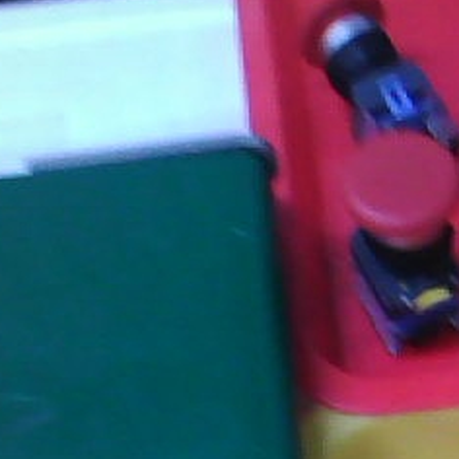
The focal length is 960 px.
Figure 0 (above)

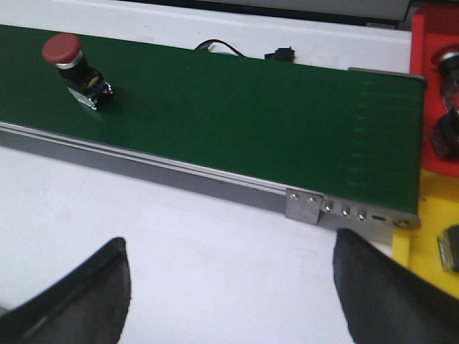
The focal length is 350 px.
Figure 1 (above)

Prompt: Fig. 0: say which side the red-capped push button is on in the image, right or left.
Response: right

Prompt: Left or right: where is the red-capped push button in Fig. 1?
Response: left

